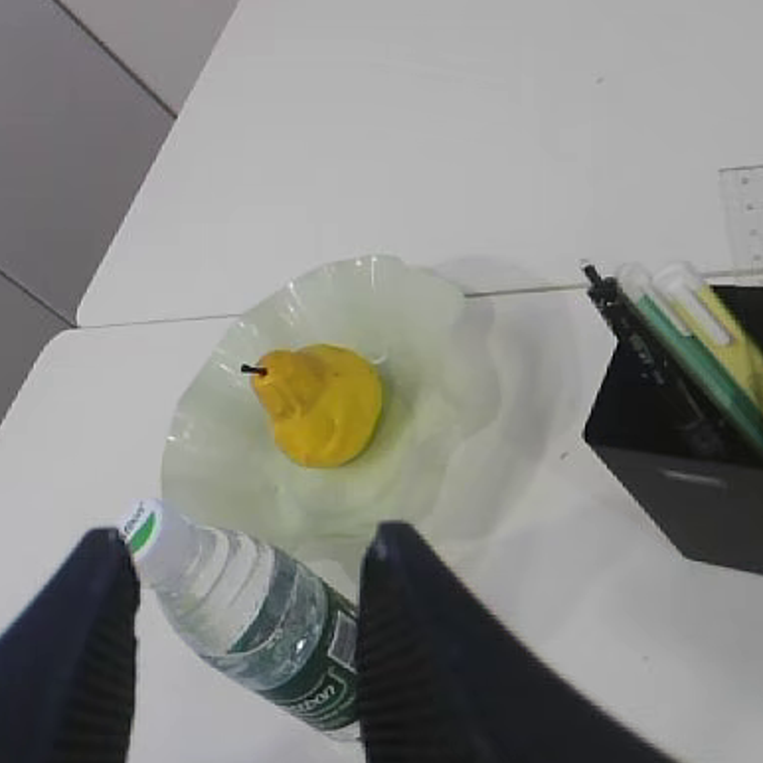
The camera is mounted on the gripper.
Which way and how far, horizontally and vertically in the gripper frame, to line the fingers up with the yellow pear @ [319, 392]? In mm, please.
53 mm to the right / 179 mm down
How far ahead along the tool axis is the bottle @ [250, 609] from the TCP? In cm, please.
22.4 cm
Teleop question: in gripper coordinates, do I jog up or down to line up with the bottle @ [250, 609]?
down
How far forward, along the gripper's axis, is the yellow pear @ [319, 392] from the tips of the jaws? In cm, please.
39.5 cm
